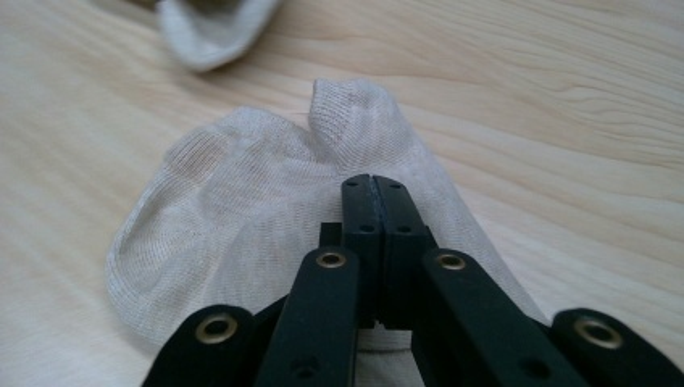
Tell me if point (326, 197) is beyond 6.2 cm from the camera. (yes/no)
yes

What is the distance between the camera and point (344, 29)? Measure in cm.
about 16.2 cm

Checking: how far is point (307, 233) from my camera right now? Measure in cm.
about 9.2 cm

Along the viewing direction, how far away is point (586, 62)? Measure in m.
about 0.166 m

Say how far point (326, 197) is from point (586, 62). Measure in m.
about 0.154 m

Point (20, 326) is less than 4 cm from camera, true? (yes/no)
no

